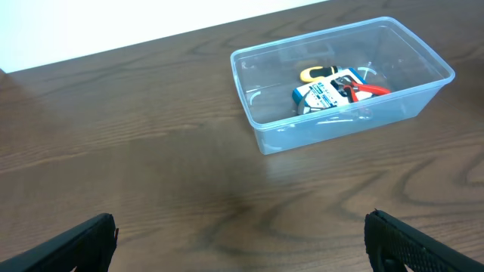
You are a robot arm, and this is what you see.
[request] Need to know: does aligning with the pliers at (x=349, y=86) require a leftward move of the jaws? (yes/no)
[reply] no
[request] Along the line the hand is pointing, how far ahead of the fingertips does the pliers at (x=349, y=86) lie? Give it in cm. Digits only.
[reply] 37.5
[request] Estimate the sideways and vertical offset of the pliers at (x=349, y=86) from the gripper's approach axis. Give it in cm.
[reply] right: 19.2, down: 4.3
